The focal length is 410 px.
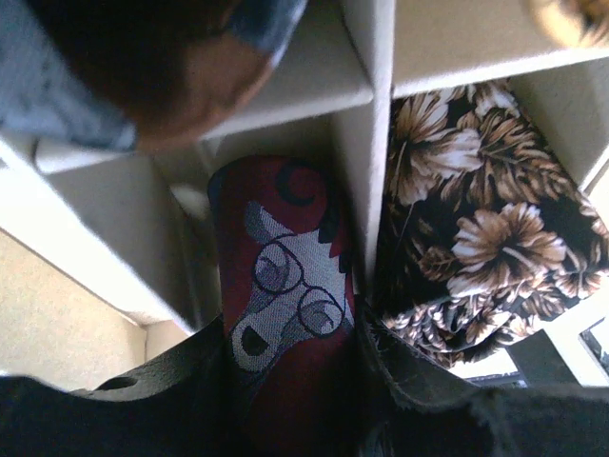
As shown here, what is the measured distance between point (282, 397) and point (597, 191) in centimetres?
10.0

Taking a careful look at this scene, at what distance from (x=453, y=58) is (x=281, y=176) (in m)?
0.055

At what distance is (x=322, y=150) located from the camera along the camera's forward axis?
0.123 metres

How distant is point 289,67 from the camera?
68mm

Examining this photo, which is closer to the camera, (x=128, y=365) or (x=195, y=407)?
(x=195, y=407)

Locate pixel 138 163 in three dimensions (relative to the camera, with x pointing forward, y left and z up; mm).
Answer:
(111, 44, 17)

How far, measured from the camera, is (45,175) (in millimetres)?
68

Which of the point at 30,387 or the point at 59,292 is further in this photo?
the point at 59,292

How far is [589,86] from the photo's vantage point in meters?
0.093

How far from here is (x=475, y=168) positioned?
91mm

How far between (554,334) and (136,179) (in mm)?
196

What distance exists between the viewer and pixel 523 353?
0.642ft

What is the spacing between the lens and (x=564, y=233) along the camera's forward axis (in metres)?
0.085

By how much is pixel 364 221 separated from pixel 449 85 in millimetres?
39

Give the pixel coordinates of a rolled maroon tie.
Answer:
(288, 249)

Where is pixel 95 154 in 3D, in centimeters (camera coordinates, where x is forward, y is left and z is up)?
(6.7, 3.3, 1.2)

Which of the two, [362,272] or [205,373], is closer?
[205,373]

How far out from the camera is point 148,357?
214mm

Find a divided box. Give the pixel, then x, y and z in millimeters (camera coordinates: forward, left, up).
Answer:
[371,105], at (69, -11, 21)

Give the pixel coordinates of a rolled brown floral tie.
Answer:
(496,238)
